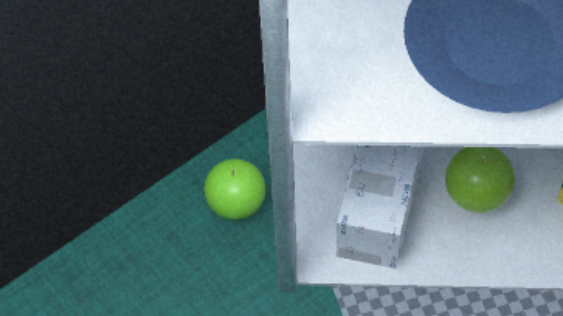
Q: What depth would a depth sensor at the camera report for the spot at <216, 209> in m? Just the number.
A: 1.43
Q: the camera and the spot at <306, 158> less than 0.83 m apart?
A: no
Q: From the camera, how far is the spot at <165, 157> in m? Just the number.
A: 1.92
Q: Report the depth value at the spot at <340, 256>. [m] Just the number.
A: 1.42
